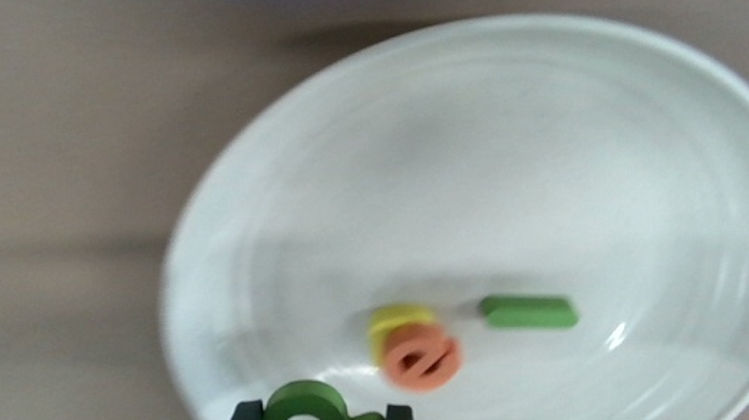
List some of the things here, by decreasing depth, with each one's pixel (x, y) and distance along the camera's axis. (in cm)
yellow toy piece: [385, 320]; 18.9 cm
orange round toy piece: [422, 357]; 18.9 cm

